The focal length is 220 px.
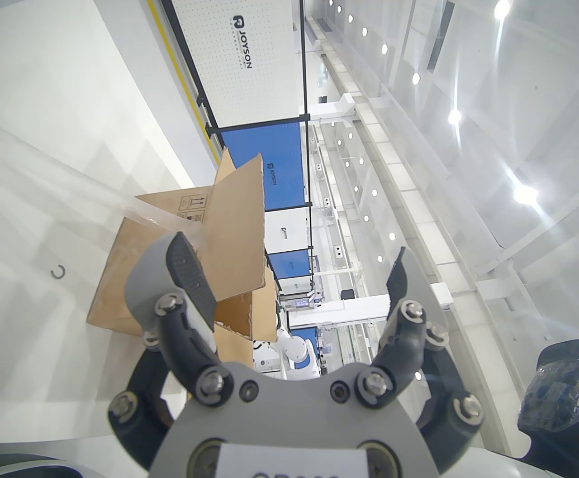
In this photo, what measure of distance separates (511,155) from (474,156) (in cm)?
68.0

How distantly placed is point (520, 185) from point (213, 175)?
4.454 metres

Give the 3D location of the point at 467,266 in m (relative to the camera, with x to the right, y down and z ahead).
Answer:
(3.544, 0.569, 4.331)

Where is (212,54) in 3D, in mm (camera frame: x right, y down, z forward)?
(-759, -1688, 1883)

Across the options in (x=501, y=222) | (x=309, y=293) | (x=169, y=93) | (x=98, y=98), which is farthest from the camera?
(x=309, y=293)

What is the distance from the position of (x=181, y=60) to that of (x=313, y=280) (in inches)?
208.13

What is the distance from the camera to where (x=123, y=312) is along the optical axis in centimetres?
28.6

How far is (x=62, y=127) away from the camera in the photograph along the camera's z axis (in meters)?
0.277

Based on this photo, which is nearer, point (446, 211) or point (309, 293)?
point (446, 211)

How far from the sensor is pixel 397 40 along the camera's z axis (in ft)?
15.195

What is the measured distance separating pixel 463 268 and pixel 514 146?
2.458 m

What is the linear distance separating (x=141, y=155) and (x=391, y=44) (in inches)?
268.58

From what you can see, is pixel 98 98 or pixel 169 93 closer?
pixel 98 98

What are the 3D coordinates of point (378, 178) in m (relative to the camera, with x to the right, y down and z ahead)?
(2.340, -1.716, 6.075)

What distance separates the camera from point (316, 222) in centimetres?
660.9

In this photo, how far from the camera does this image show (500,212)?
3.507m

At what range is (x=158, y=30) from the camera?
159.9 cm

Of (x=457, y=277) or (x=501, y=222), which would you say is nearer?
(x=501, y=222)

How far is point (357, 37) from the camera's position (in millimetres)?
6236

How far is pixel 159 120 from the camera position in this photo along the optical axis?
1.571m

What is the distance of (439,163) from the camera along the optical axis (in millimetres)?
4458

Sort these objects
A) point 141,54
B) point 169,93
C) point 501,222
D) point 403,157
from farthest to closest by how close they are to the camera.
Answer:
point 403,157
point 501,222
point 169,93
point 141,54

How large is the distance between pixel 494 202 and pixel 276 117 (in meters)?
3.915
